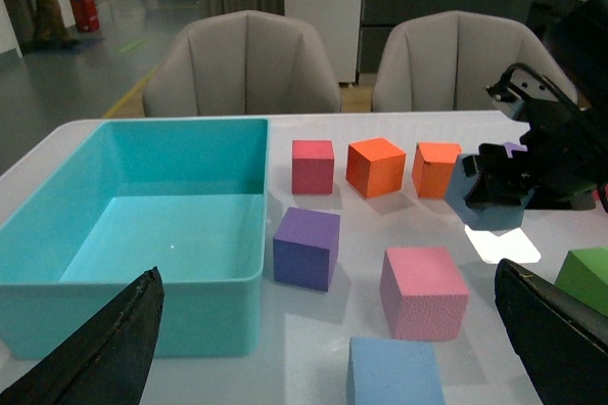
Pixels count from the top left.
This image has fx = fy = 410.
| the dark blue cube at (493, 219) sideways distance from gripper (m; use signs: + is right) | 0.20 |
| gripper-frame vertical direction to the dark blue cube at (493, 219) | down |
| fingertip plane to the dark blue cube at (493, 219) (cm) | 24 |
